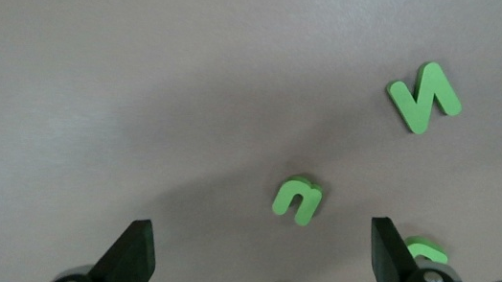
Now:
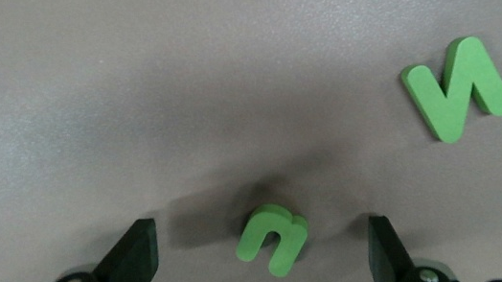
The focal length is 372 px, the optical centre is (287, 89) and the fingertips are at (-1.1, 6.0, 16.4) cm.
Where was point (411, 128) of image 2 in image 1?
[393, 123]
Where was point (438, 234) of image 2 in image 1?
[411, 198]
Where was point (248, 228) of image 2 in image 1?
[280, 192]
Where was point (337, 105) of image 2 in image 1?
[343, 108]
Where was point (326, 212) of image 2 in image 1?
[334, 181]
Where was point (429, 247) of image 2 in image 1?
[406, 207]
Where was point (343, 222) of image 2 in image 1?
[346, 189]
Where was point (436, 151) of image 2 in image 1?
[410, 139]
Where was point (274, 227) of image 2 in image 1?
[299, 191]
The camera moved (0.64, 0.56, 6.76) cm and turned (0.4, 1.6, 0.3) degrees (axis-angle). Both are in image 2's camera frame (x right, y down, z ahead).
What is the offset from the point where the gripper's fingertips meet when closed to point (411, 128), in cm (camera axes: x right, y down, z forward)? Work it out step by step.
Same point in image 1: (393, 123)
Lens distortion: small
Without the rotation = (393, 123) rotated by (-0.4, -1.6, -0.3) degrees = (382, 125)
Parallax in x = 382 - 411 = -29 px
Pixels from centre = 382 - 287 = 95 px
Depth = (focal length × move right - pixels from centre × move ahead) / parallax = (372 × 0.64 - 95 × 6.76) / (-29) = (238.08 - 642.2) / (-29) = -404.12 / (-29) = 13.9 cm
Right of the camera = (x - centre x) × depth / focal length = (411 - 287) × 13.9 / 372 = 4.6 cm
Down from the camera = (y - centre y) × depth / focal length = (128 - 89) × 13.9 / 372 = 1.5 cm
From the fingertips = (right, down, depth) - fingertips = (4.6, 1.5, 13.9) - (-1.1, 6.0, 16.4) = (5.7, -4.5, -2.5) cm
Is that point where the fingertips would close? no
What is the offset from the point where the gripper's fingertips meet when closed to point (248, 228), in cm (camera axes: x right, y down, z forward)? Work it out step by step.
Same point in image 1: (280, 192)
Lens distortion: small
Without the rotation = (280, 192) rotated by (-0.4, -1.6, -0.3) degrees = (270, 195)
Parallax in y = 195 - 228 = -33 px
Pixels from centre = 195 - 89 = 106 px
Depth = (focal length × move down - pixels from centre × move ahead) / parallax = (372 × 0.56 - 106 × 6.76) / (-33) = (208.32 - 716.56) / (-33) = -508.24 / (-33) = 15.4 cm
Right of the camera = (x - centre x) × depth / focal length = (248 - 287) × 15.4 / 372 = -1.6 cm
Down from the camera = (y - centre y) × depth / focal length = (228 - 89) × 15.4 / 372 = 5.8 cm
From the fingertips = (right, down, depth) - fingertips = (-1.6, 5.8, 15.4) - (-1.1, 6.0, 16.4) = (-0.5, -0.2, -1.0) cm
Is that point where the fingertips would close? yes
